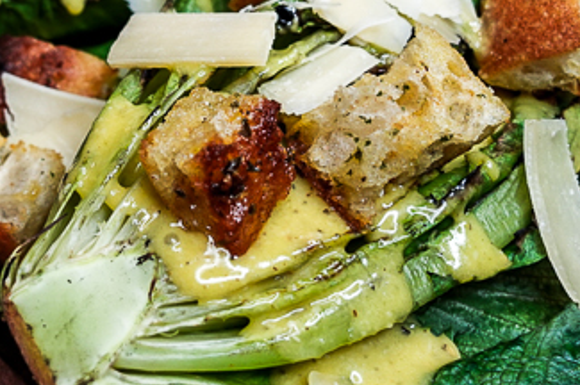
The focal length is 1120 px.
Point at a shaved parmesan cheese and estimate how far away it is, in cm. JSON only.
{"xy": [579, 230], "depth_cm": 25.8}
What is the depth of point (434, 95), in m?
0.250
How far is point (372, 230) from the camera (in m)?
0.252
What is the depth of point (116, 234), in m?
0.245
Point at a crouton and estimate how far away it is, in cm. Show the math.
Position in the image: (395, 127)
Endpoints: (311, 182), (473, 75)
Span in pixels = √((473 - 311)² + (182 - 75)²) = 194 px
Actual span ≈ 4.3 cm
Depth = focal length × actual span / span in pixels = 1120 × 4.3 / 194 = 24.8 cm
